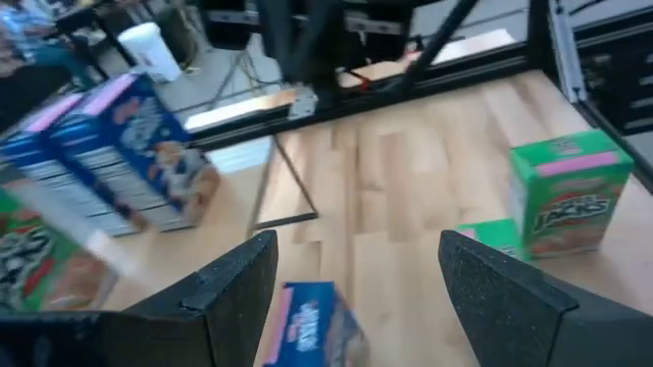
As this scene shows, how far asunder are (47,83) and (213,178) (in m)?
5.676

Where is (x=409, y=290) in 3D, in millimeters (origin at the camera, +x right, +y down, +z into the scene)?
(85, 109, 348)

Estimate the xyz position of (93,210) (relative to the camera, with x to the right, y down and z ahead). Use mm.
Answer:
(-216, 22, 300)

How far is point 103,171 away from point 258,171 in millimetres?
129

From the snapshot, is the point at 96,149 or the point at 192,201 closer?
the point at 96,149

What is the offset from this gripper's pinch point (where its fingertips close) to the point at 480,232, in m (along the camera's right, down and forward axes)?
(0.097, 0.014, 0.125)

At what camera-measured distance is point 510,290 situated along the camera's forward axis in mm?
71

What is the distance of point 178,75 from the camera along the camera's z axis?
3.769 m

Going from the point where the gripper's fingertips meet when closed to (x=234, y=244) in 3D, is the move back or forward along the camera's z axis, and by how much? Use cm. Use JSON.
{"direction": "forward", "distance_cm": 16.1}

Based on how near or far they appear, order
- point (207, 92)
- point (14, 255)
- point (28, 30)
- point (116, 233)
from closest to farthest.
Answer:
point (14, 255) < point (116, 233) < point (207, 92) < point (28, 30)

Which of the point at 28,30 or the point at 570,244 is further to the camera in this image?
the point at 28,30

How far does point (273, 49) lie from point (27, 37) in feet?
16.716

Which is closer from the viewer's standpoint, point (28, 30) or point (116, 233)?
point (116, 233)

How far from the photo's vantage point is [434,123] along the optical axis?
52.3 centimetres

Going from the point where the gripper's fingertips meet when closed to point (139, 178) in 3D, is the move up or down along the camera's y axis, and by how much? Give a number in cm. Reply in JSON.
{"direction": "up", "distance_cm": 2.5}

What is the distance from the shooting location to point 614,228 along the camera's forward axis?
322mm

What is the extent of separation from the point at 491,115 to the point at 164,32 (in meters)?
4.122

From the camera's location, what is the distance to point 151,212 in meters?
0.286

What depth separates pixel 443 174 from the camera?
1.455 feet

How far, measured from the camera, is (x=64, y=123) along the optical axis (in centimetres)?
23.5

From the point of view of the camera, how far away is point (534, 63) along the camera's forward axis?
0.530m

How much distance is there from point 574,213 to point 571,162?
5.5cm

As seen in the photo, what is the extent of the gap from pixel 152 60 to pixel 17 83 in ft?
6.771

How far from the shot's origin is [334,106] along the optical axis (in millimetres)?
615

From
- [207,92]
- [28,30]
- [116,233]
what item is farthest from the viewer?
[28,30]

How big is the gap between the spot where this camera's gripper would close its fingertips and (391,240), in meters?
0.299

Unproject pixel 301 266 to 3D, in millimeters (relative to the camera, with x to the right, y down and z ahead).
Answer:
(-35, 100, 413)
